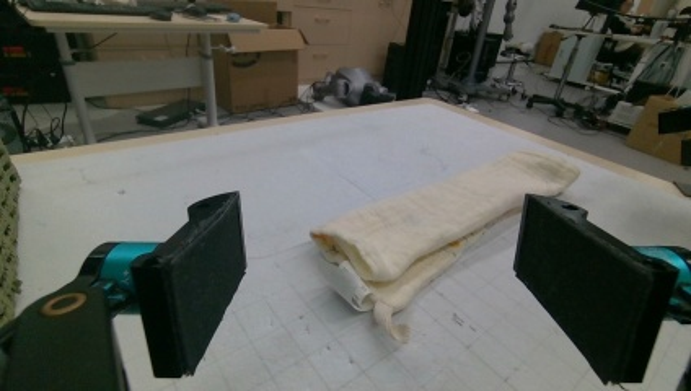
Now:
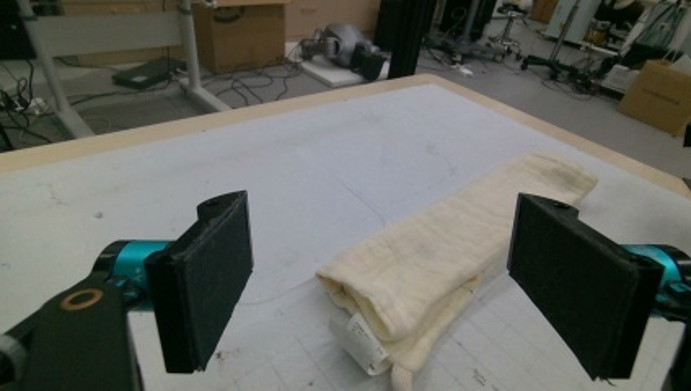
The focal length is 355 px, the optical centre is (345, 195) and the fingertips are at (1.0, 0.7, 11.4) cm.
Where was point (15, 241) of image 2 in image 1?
[50, 208]
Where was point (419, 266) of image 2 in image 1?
[405, 231]
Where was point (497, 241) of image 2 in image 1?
[479, 212]
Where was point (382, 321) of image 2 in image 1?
[366, 263]
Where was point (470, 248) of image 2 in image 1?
[452, 217]
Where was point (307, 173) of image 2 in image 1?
[307, 166]
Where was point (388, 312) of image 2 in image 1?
[372, 256]
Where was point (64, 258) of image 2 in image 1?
[91, 221]
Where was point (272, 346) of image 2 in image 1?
[268, 289]
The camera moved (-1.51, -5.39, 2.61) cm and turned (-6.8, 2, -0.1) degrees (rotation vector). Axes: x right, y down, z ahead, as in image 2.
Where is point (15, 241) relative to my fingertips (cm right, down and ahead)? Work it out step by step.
Same point in image 1: (50, 208)
Lens distortion: small
Corrected for the turn = (50, 208) rotated by (6.8, -2, 0.1) degrees = (28, 165)
Parallax in y = 165 - 241 = -76 px
Pixels from centre = 165 - 195 = -30 px
Depth = (focal length × move down - pixels from centre × move ahead) / parallax = (355 × (-5.39) - (-30) × 2.61) / (-76) = (-1913.45 - (-78.3)) / (-76) = -1835.15 / (-76) = 24.1 cm
Right of the camera ≈ -22.7 cm
Down from the camera ≈ 3.2 cm
Offset = (right, down, depth) - fingertips = (-22.7, 3.2, 24.1) - (1.0, 0.7, 11.4) = (-23.7, 2.5, 12.7) cm
Would closing now pinch that exact spot? no
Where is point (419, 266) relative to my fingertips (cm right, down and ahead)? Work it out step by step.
Same point in image 1: (405, 231)
Lens distortion: small
Corrected for the turn = (405, 231) rotated by (6.8, -2, 0.1) degrees = (392, 189)
Parallax in y = 189 - 266 = -77 px
Pixels from centre = 189 - 195 = -6 px
Depth = (focal length × move down - pixels from centre × move ahead) / parallax = (355 × (-5.39) - (-6) × 2.61) / (-77) = (-1913.45 - (-15.66)) / (-77) = -1897.79 / (-77) = 24.6 cm
Right of the camera = (x - centre x) × depth / focal length = (419 - 345) × 24.6 / 355 = 5.1 cm
Down from the camera = (y - centre y) × depth / focal length = (266 - 195) × 24.6 / 355 = 4.9 cm
Offset = (right, down, depth) - fingertips = (5.1, 4.9, 24.6) - (1.0, 0.7, 11.4) = (4.1, 4.2, 13.2) cm
Would closing now pinch that exact spot? no
